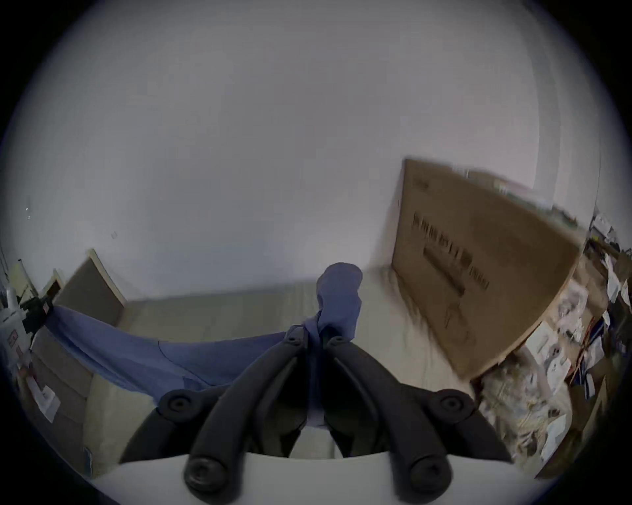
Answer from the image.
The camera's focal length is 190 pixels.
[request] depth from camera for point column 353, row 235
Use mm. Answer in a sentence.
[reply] The distance between the lens and point column 353, row 235 is 720 millimeters.
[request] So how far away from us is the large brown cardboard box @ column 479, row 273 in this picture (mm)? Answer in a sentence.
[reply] Seen from the camera, the large brown cardboard box @ column 479, row 273 lies at a depth of 330 millimeters.
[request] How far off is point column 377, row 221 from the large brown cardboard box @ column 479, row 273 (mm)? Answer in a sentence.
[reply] Going straight from the large brown cardboard box @ column 479, row 273 to point column 377, row 221 covers 435 millimeters.
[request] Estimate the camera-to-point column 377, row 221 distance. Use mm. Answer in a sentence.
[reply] Point column 377, row 221 appears at a camera distance of 701 millimeters.
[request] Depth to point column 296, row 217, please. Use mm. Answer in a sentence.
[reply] Relative to the camera, point column 296, row 217 sits at a depth of 639 millimeters.
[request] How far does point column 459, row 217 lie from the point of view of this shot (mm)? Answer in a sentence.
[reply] Measured from the camera, point column 459, row 217 is 380 millimeters away.
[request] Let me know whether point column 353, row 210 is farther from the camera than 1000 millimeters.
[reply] no
